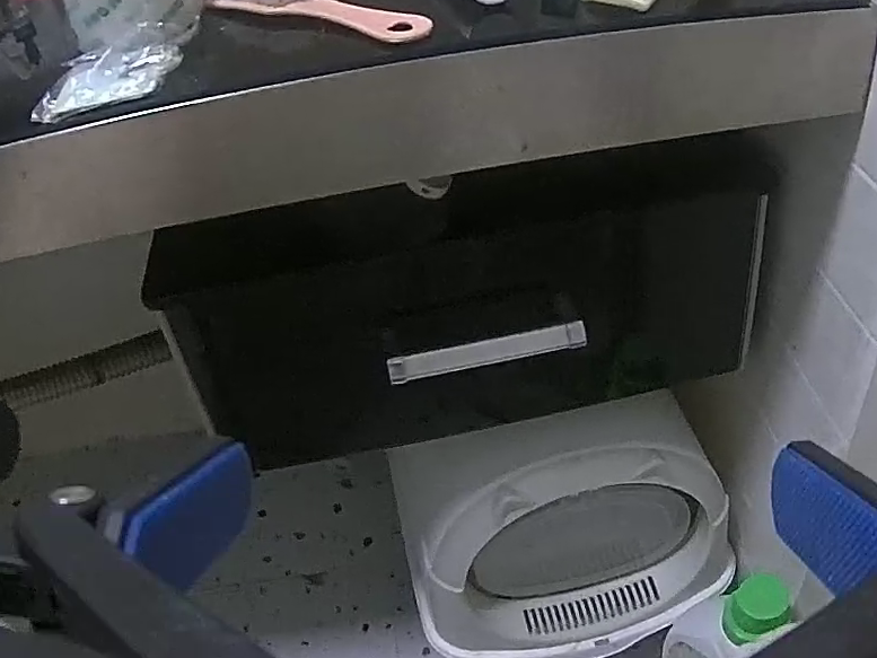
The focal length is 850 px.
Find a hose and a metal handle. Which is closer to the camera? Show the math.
Hose: at (64, 377), depth ≈ 81.9 cm
Metal handle: at (560, 336), depth ≈ 59.7 cm
Depths: 59.7 < 81.9
Closer: metal handle
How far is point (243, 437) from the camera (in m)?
0.622
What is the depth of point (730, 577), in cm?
81.4
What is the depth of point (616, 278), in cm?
60.8
